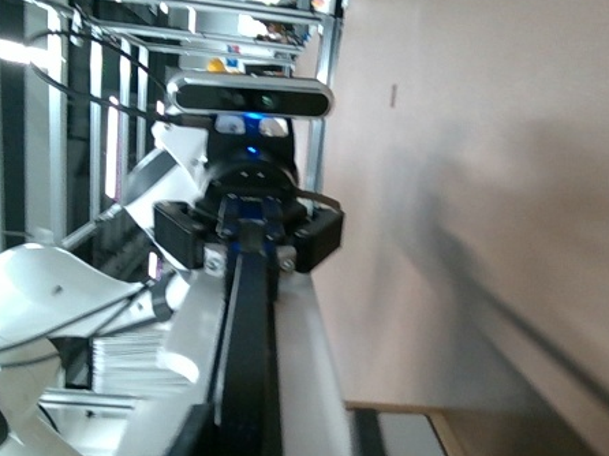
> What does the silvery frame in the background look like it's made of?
Metal, probably aluminium
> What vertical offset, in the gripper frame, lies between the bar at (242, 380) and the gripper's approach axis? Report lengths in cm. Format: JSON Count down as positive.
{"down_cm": -2.1}
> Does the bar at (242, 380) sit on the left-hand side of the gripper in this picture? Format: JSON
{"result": true}
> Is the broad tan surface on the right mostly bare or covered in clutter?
Mostly bare
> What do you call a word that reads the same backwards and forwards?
A palindrome
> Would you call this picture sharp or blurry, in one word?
Blurry
